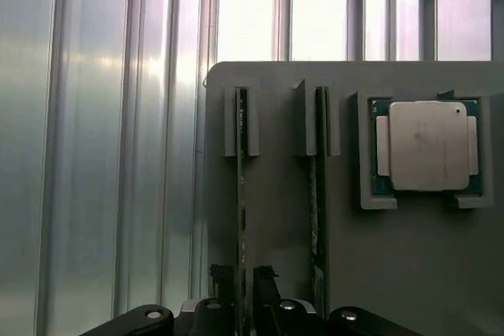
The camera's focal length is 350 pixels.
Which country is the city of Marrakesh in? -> Morocco
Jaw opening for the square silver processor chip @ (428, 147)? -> about 0.038 metres
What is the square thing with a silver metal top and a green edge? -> A computer processor
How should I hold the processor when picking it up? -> Gently, by its edges
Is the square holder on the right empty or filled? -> It is filled, with a processor sitting in it.
